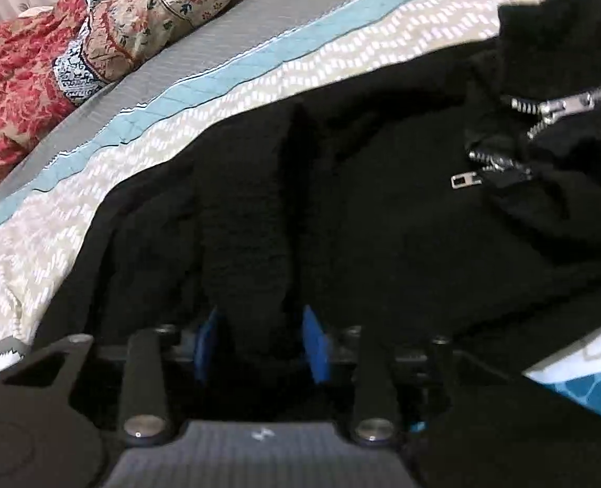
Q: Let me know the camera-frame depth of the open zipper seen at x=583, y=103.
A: 117 millimetres
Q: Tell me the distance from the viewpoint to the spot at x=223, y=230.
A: 147 millimetres
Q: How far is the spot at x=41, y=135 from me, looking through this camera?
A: 626 millimetres
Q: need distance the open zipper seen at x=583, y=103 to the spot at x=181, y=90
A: 424 millimetres
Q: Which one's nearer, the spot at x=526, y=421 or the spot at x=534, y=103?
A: the spot at x=526, y=421
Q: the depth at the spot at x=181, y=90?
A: 429 millimetres
